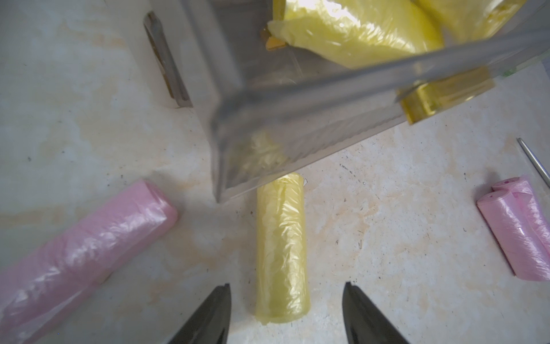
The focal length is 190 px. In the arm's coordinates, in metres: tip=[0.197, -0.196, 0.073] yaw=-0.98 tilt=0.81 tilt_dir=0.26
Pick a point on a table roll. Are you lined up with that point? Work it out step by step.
Table roll: pixel (283, 304)
Where the gripper would land if lowered straight down: (261, 277)
Offset right in the picture ≈ 0.014 m
Offset up in the picture ≈ -0.015 m
Picture right, in the arm's axes = (cos(yaw), sin(yaw)) = (cos(-0.98), sin(-0.98)) = (0.557, -0.830)
Picture up, in the arm's axes = (-sin(yaw), cos(yaw)) = (0.830, 0.557)
Move = offset right · picture right + offset up · picture up = 0.014 · (0.557, -0.830) + (-0.015) · (0.830, 0.557) = (-0.005, -0.020) m
Target = tip + move = (0.197, -0.196) + (-0.005, -0.020) = (0.192, -0.216) m
Length of the move = √((-0.005)² + (-0.020)²) = 0.021 m
Lined up (within 0.02 m)? 0.021 ≥ 0.02, so no
